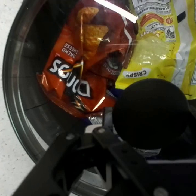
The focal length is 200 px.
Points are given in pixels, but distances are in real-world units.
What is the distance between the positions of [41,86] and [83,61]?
0.215 ft

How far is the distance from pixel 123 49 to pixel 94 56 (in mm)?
36

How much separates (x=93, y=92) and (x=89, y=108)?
19 millimetres

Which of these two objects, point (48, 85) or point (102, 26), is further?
point (48, 85)

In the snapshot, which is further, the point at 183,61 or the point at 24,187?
the point at 183,61

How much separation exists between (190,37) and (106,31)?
8.2 cm

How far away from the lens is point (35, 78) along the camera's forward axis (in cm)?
23.7

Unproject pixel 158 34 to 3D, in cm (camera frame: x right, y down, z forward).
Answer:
(5.9, -6.1, 18.7)

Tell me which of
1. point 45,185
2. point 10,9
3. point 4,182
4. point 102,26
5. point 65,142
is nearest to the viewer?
point 45,185

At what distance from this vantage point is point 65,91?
0.703 ft

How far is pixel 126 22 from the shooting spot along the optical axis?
197 mm

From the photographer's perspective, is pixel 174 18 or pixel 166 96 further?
pixel 174 18

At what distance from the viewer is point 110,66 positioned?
201 mm

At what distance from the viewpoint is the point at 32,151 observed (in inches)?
8.48

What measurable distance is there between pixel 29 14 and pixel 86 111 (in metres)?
0.110

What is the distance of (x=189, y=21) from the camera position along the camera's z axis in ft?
0.609

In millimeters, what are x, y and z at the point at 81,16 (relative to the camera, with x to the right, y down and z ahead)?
(-16, -81, 198)

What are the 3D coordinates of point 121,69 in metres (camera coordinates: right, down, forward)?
(0.023, -0.028, 0.194)

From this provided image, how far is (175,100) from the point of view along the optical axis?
0.144 meters

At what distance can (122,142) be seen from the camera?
0.102 meters

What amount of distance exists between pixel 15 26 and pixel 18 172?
23.0 cm

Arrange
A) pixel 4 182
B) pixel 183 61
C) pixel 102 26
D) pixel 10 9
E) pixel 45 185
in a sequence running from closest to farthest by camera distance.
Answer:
pixel 45 185 < pixel 183 61 < pixel 102 26 < pixel 10 9 < pixel 4 182

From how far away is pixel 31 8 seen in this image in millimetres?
195
